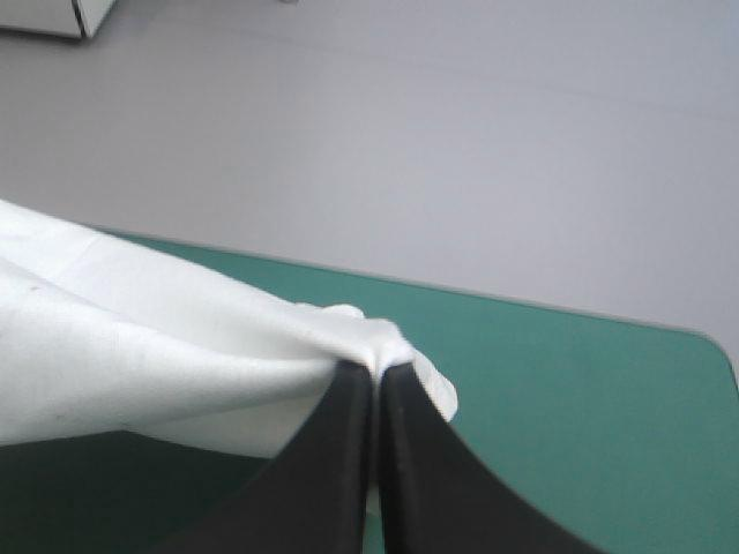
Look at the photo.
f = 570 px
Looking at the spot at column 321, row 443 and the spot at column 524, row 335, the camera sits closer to the spot at column 321, row 443.
